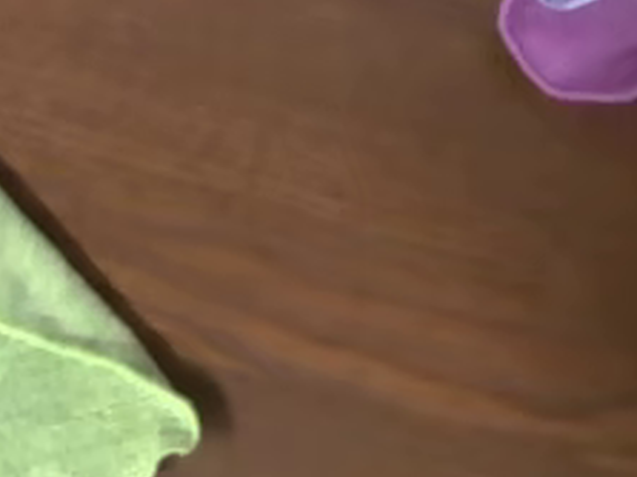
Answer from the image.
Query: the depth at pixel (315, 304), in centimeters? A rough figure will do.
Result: Around 41 centimeters
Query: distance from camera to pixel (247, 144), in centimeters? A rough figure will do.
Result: Around 43 centimeters
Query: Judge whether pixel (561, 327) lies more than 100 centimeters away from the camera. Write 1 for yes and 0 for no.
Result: 0
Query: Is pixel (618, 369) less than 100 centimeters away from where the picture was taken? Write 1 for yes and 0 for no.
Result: 1
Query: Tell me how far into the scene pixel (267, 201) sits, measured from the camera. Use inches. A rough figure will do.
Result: Around 17 inches
